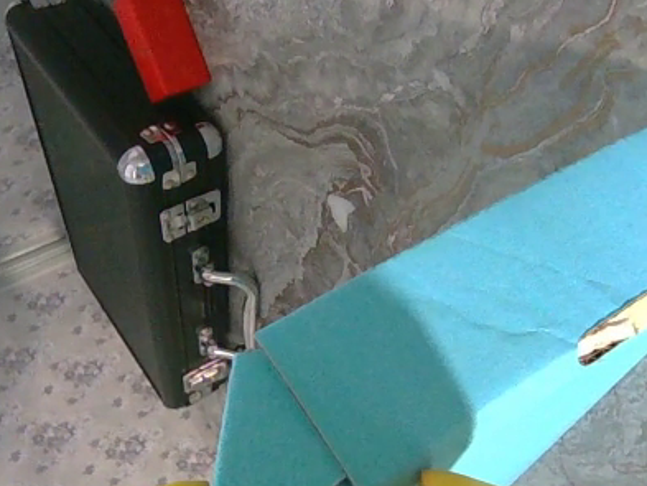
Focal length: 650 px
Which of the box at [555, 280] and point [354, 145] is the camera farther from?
Point [354, 145]
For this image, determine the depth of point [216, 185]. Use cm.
~39.8 cm
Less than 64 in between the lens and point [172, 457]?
Yep
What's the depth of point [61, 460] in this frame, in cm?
~74.8 cm
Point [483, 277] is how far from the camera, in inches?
~4.5 in
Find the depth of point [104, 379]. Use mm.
~813 mm
